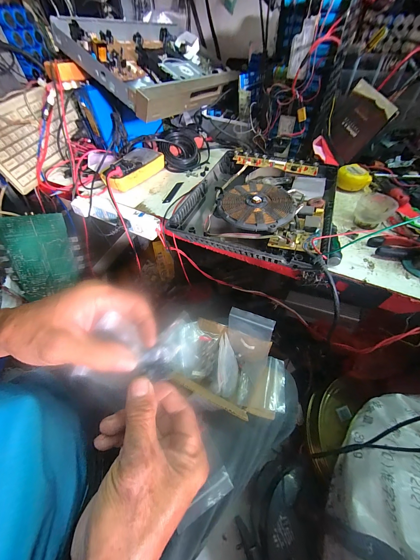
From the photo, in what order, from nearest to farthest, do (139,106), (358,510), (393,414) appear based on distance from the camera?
(358,510) → (393,414) → (139,106)

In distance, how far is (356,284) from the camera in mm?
357

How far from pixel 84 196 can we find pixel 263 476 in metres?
0.830

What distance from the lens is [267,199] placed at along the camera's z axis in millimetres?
409

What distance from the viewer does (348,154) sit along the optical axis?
0.536m

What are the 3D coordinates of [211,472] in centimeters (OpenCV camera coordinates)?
(0.2, 25.1, 28.1)

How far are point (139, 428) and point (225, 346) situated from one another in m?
0.187

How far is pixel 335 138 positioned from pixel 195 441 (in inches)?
28.38

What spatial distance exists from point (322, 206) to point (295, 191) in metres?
0.065

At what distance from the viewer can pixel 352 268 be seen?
0.369 metres

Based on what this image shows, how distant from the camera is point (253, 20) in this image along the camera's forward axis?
0.593m

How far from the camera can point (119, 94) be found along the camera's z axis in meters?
0.455

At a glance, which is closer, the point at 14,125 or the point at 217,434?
the point at 217,434

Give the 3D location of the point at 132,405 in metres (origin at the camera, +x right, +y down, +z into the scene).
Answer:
(-0.068, 0.110, 0.189)

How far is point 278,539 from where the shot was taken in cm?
45.1

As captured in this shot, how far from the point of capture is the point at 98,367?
0.193 meters

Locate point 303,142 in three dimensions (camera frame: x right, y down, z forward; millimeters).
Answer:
(248, -365, 569)

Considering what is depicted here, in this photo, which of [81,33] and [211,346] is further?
[81,33]

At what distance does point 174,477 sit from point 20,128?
75.9cm

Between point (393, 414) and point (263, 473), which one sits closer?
point (393, 414)

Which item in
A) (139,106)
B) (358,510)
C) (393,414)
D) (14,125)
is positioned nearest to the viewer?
(358,510)

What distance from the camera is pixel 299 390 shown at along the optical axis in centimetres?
60.0

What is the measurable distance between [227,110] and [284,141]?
0.934 feet
